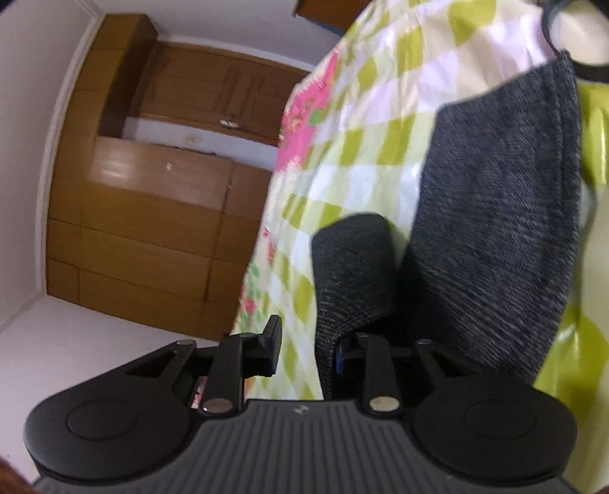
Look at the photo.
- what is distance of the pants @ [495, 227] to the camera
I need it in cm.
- 12 cm
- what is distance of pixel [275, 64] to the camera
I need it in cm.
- 244 cm
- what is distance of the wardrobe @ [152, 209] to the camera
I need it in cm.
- 213 cm
